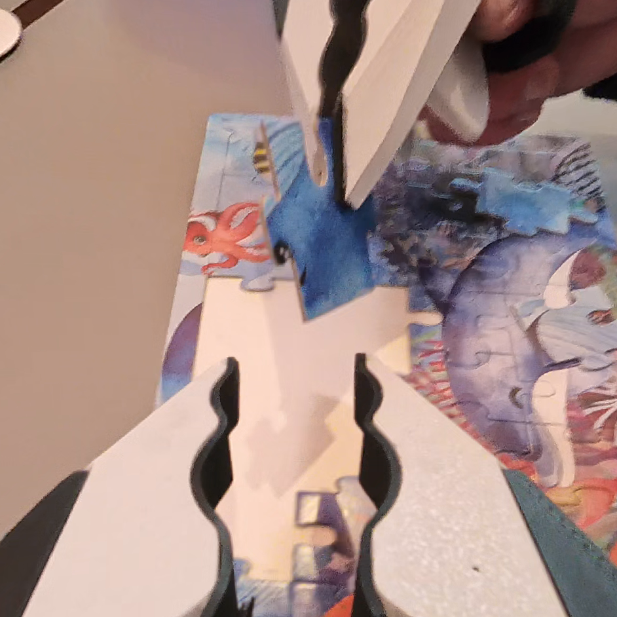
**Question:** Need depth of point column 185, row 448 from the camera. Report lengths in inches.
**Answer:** The depth is 4 inches.

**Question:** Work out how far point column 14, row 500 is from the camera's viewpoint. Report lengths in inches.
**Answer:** About 7 inches.

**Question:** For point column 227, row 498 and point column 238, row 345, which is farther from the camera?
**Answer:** Point column 238, row 345 is deeper.

